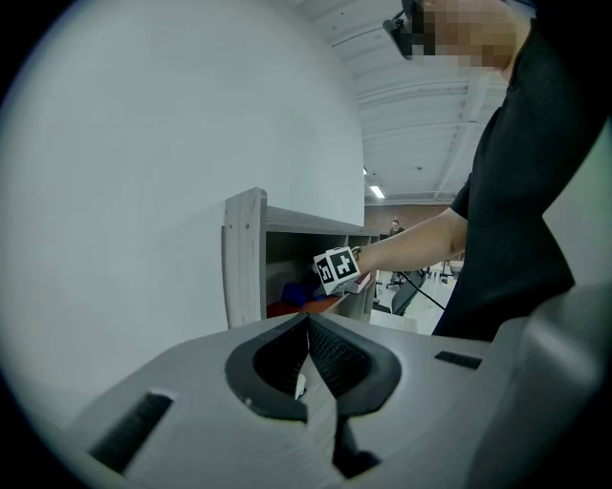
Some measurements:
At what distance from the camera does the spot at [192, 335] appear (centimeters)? I'd estimate 22.2 centimeters.
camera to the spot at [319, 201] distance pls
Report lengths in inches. That's 22.0 inches.
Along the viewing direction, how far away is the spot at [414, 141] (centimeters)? Approximately 188.8 centimeters.
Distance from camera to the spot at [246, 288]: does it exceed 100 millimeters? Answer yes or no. yes
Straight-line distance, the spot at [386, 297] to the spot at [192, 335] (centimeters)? Close to 333.4 centimeters.
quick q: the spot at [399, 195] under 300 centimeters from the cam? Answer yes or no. no
